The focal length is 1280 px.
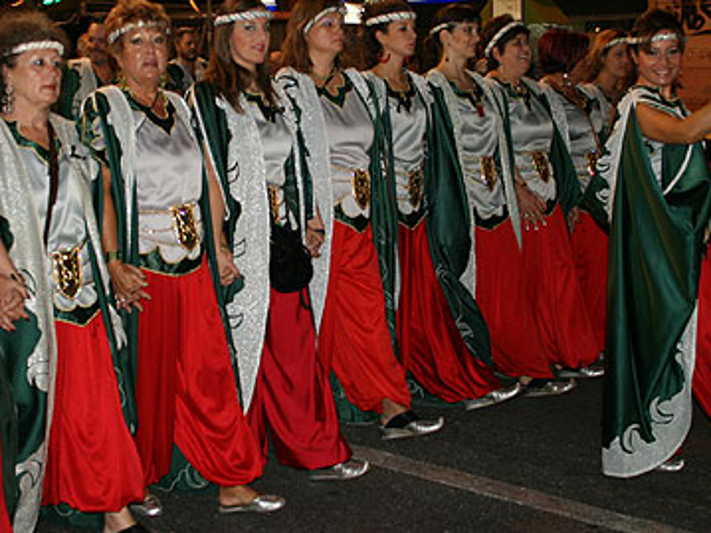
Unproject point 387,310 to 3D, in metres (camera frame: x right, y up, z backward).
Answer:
(0.16, -0.22, -6.51)

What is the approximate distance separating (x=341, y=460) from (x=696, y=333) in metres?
1.64

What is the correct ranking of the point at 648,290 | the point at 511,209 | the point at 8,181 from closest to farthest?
the point at 8,181
the point at 648,290
the point at 511,209

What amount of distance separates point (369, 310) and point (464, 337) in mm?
966

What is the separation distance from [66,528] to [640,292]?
8.53ft

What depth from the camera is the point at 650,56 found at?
575cm

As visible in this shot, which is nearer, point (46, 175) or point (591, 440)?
point (46, 175)

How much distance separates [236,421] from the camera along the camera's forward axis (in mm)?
5334

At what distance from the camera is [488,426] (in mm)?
6528

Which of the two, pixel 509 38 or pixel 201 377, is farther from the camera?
pixel 509 38

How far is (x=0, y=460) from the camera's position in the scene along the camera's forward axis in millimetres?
4420

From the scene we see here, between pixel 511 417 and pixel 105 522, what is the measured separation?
253 centimetres

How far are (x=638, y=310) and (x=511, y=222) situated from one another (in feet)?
5.99

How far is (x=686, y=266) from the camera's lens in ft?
18.0

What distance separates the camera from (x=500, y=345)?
732 centimetres

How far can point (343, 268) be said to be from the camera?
6226mm

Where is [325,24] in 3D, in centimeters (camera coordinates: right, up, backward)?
(-14, 118, -619)

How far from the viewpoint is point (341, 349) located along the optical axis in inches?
250

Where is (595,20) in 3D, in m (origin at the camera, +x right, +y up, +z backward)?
(4.01, 4.11, -21.32)

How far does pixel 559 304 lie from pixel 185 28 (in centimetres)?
329

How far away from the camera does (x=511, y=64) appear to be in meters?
7.46

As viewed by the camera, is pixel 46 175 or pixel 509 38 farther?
pixel 509 38

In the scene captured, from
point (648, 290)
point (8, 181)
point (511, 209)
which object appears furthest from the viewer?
point (511, 209)
